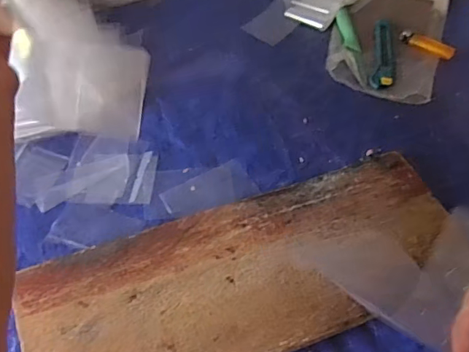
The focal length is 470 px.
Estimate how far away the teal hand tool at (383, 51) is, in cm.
70.4
